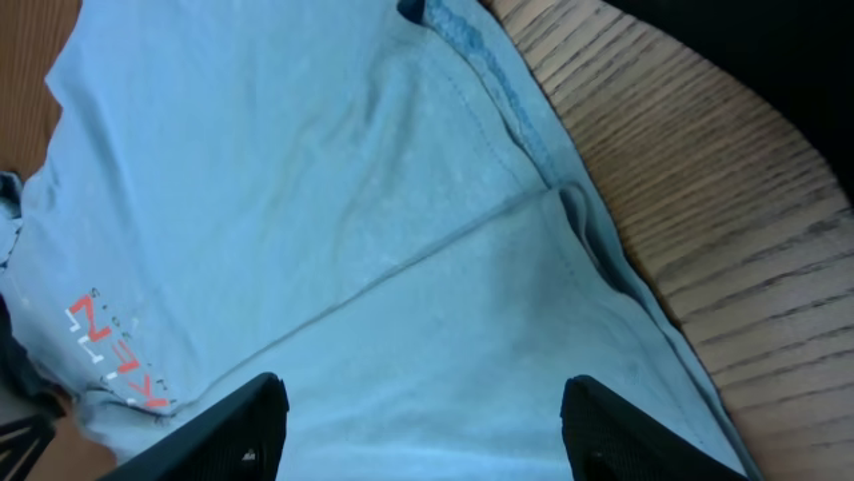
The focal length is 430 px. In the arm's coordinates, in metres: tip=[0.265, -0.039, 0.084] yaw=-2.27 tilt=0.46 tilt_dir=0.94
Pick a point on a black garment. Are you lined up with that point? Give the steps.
Black garment: pixel (778, 42)
Spot straight below the gripper: (529, 232)
Error right in the image ≈ 0.060 m
Error up in the image ≈ 0.069 m
Image right, in the arm's axes = (cos(yaw), sin(yaw)) = (cos(-2.27), sin(-2.27)) = (-0.644, -0.765)
Image up, in the arm's axes = (-sin(yaw), cos(yaw)) = (0.765, -0.644)
Move = error right · image right + error up · image up = 0.060 · (-0.644, -0.765) + 0.069 · (0.765, -0.644) = (0.014, -0.090) m
Target = tip + move = (0.265, -0.039) + (0.014, -0.090) = (0.279, -0.129) m
Length of the move = √(0.014² + (-0.090)²) = 0.091 m
Lined up (within 0.02 m)? 0.091 ≥ 0.02, so no
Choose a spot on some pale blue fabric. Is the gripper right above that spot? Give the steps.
Pale blue fabric: pixel (312, 199)
Spot straight below the gripper: (529, 232)
Error right in the image ≈ -0.110 m
Error up in the image ≈ -0.006 m, ignoring height (the point only appears above the landing spot because of the viewpoint)
Image right, in the arm's axes = (cos(yaw), sin(yaw)) = (cos(-2.27), sin(-2.27)) = (-0.644, -0.765)
Image up, in the arm's axes = (-sin(yaw), cos(yaw)) = (0.765, -0.644)
Move = error right · image right + error up · image up = -0.110 · (-0.644, -0.765) + (-0.006) · (0.765, -0.644) = (0.066, 0.088) m
Target = tip + move = (0.265, -0.039) + (0.066, 0.088) = (0.331, 0.049) m
Length of the move = √(0.066² + 0.088²) = 0.110 m
Lined up (within 0.02 m)? 0.110 ≥ 0.02, so no
